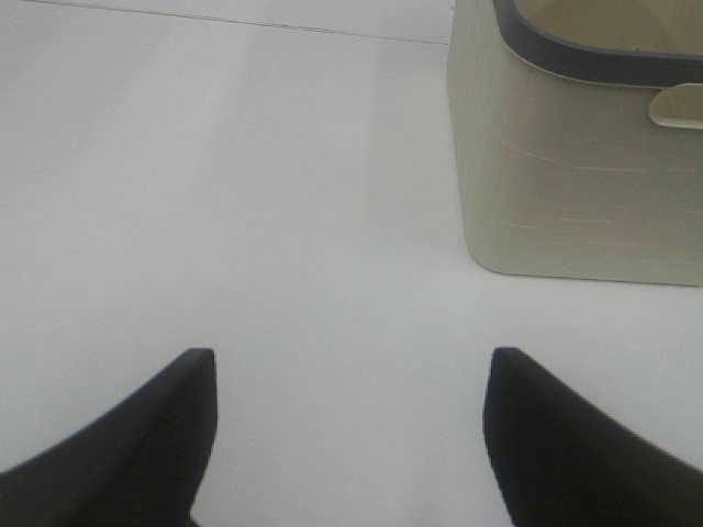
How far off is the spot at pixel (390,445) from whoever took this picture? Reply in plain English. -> The spot at pixel (390,445) appears at a camera distance of 35.3 cm.
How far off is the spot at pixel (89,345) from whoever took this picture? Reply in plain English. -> The spot at pixel (89,345) appears at a camera distance of 39.1 cm.
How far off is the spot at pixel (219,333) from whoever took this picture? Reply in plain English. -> The spot at pixel (219,333) appears at a camera distance of 40.1 cm.
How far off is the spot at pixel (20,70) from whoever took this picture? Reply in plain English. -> The spot at pixel (20,70) appears at a camera distance of 60.0 cm.
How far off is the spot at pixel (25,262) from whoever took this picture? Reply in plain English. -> The spot at pixel (25,262) appears at a camera distance of 43.5 cm.
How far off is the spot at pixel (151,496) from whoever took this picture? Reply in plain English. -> The spot at pixel (151,496) appears at a camera distance of 8.4 cm.
